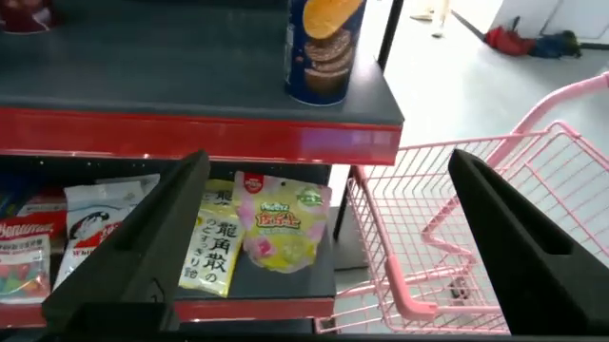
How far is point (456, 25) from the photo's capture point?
10.194 ft

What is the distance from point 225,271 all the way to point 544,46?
143.06 inches

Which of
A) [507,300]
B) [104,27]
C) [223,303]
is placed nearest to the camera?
[507,300]

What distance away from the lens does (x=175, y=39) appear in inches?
15.44

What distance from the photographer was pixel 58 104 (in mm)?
271

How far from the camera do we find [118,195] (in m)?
0.65

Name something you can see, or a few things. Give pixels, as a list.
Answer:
- pink cart (387, 248)

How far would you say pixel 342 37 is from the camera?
0.26 meters

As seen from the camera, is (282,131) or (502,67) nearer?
(282,131)

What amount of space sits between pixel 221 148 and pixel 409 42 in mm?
2989

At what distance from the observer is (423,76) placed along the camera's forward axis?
7.956ft

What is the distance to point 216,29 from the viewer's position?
16.94 inches

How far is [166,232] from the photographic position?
0.285ft

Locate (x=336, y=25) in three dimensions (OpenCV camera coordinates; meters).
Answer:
(0.028, -0.120, 0.251)

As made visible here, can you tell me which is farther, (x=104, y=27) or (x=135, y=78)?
(x=104, y=27)

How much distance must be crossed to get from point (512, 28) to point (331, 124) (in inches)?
135.38

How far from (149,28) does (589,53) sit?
415.8 cm

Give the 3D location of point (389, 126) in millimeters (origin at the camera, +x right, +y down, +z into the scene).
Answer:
(86, -44, 302)
